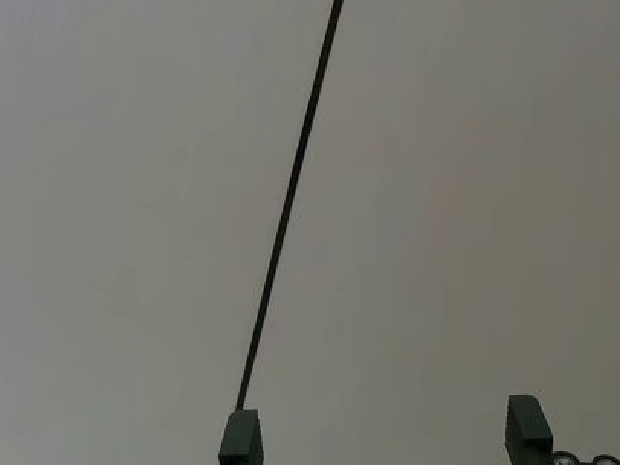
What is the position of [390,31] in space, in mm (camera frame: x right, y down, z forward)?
(35, -86, 256)

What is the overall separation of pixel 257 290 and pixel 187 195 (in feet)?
0.192

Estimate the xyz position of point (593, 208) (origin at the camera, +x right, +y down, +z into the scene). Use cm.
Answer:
(13.2, -1.2, 26.9)

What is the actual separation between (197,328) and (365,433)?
10.8 centimetres

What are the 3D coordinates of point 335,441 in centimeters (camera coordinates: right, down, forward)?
(1.4, 11.6, 33.1)

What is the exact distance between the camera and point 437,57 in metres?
0.257

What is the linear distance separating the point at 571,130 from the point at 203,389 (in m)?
0.225

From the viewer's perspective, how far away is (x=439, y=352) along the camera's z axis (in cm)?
30.4

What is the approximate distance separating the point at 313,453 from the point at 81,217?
0.175 metres

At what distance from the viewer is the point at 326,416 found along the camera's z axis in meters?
0.325

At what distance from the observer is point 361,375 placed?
1.028 feet

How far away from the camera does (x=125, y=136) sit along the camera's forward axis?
10.93 inches

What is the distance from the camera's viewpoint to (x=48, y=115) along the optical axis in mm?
277

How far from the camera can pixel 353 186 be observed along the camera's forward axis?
0.920 ft

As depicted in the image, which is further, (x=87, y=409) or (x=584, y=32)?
(x=87, y=409)

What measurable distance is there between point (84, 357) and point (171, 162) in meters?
0.118

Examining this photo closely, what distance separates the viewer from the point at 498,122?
0.263 metres

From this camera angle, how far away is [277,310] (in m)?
0.308

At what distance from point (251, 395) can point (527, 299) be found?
15.4 cm
